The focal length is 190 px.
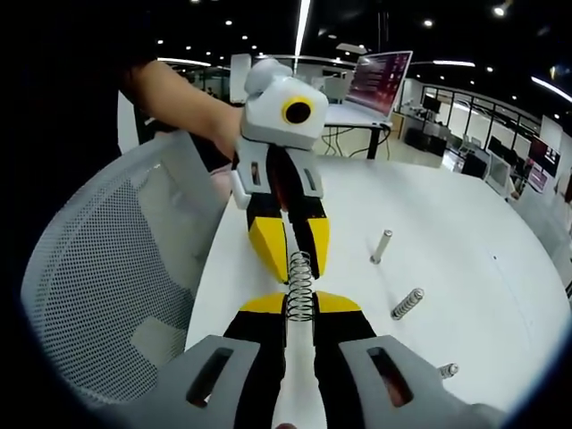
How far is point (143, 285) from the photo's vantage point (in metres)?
0.15

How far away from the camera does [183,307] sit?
0.20 meters

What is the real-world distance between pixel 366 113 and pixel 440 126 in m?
5.32

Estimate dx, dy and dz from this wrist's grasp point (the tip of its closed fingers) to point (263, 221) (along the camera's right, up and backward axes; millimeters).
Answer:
(-26, 55, -11)

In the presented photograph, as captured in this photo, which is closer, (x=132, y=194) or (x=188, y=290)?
(x=132, y=194)

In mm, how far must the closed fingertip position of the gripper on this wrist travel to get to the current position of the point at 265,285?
110

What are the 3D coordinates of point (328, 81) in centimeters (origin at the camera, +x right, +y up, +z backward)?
(105.7, 394.4, -474.8)

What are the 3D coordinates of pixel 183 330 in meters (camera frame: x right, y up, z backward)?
(-0.140, -0.151, -0.176)

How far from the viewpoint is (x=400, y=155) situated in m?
3.31

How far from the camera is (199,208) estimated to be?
29.1 centimetres

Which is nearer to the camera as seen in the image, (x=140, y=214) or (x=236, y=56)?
(x=140, y=214)

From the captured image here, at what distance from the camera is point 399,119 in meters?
4.03

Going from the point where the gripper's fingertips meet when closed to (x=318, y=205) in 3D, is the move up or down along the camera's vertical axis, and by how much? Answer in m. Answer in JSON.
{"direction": "up", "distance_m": 0.067}

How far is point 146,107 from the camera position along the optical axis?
206 mm

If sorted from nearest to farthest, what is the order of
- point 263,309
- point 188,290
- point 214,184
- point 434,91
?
1. point 263,309
2. point 188,290
3. point 214,184
4. point 434,91

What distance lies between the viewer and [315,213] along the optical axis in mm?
161

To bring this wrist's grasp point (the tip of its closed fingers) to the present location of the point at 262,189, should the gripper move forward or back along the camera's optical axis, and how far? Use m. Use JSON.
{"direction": "forward", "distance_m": 0.023}

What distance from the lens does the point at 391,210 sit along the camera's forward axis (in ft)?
1.22

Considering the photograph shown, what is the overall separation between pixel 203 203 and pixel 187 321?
7.71 inches

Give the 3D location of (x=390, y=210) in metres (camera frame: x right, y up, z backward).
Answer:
(0.206, 0.002, -0.370)

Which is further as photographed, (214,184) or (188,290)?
(214,184)

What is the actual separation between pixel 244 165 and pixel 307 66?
623.8cm

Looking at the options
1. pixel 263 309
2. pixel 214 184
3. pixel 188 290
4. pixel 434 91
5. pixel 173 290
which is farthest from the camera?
pixel 434 91

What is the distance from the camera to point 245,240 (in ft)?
0.94

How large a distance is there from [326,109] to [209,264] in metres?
0.24

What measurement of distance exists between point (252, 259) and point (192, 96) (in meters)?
0.26

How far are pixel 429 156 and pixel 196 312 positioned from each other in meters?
5.12
